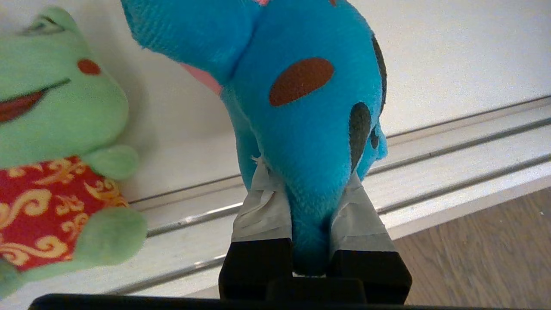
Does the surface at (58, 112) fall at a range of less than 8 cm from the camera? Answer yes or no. No
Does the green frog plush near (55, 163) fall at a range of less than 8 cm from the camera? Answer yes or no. No
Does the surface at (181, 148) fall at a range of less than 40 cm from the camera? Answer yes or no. Yes
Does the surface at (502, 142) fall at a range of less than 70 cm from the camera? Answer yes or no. Yes
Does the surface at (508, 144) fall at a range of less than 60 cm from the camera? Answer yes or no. Yes
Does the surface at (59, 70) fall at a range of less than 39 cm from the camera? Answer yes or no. Yes
